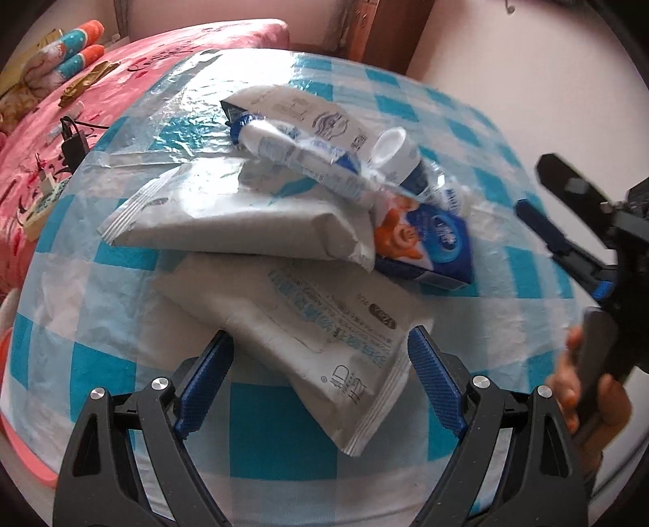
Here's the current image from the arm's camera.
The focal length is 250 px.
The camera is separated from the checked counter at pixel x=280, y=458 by 0.098 m.
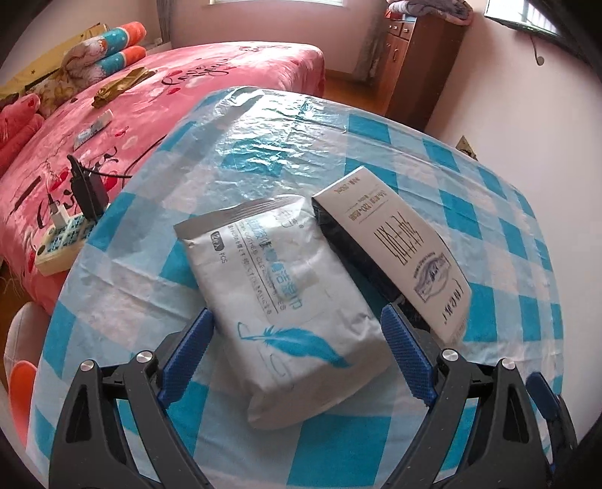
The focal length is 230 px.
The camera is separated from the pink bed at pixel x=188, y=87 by 0.527 m.
